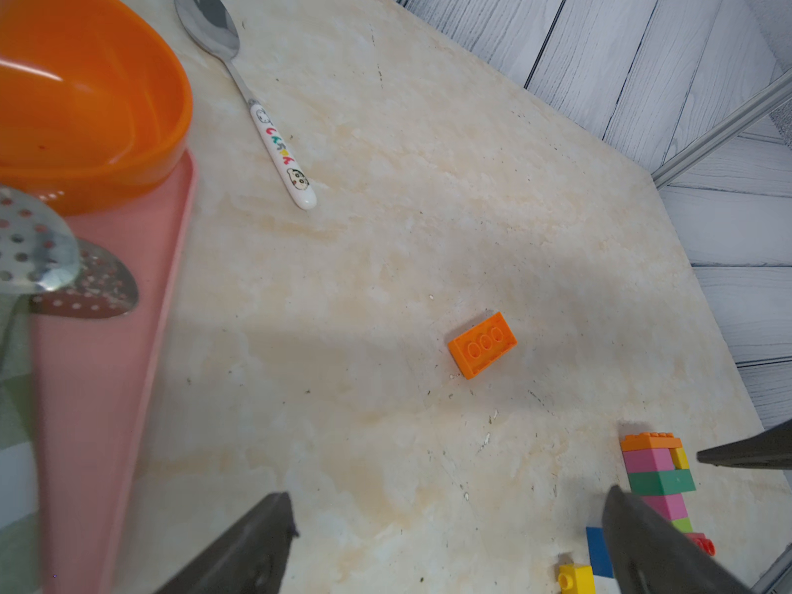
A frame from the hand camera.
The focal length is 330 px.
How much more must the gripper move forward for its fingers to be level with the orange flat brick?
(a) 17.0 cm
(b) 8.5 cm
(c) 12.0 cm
(a) 17.0 cm

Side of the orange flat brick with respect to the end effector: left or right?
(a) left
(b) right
(b) right

